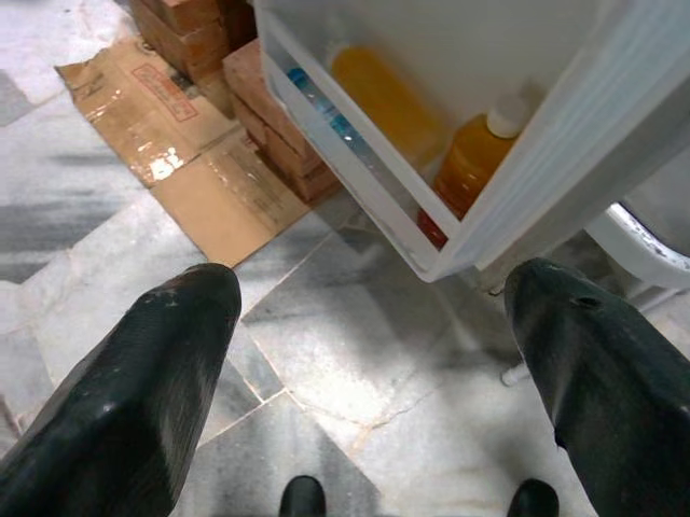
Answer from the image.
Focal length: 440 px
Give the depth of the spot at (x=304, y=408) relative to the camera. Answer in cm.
Around 68.7 centimetres.
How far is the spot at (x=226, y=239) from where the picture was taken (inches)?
It's about 31.1 inches away.
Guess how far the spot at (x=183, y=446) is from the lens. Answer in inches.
Estimated at 2.8 inches.
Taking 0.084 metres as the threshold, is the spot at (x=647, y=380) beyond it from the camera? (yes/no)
No.
